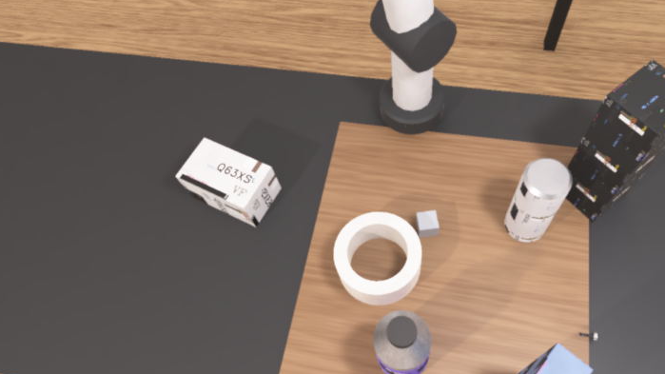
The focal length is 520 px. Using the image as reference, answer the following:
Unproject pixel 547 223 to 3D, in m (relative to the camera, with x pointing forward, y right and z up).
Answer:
(0.615, 0.261, -0.044)

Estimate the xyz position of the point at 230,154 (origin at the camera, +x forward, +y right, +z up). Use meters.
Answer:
(0.717, -0.137, 0.043)

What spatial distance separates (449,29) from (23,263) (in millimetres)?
652

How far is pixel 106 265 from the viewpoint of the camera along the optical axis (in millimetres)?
732

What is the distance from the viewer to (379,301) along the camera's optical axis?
637 mm

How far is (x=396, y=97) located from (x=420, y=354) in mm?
367

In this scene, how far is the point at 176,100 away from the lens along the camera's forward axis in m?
0.85

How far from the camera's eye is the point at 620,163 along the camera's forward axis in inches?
21.82

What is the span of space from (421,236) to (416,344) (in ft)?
0.64

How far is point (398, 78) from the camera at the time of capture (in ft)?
2.28

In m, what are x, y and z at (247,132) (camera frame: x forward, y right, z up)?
(0.807, -0.128, 0.082)

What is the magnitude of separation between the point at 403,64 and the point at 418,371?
373mm

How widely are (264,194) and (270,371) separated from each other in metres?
0.23

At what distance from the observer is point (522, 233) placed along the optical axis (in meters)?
0.64

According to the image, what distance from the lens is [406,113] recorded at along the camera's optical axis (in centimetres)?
74.2

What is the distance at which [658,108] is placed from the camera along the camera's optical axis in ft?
1.64

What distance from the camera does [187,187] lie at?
733 millimetres

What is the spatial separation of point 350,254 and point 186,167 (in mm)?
250
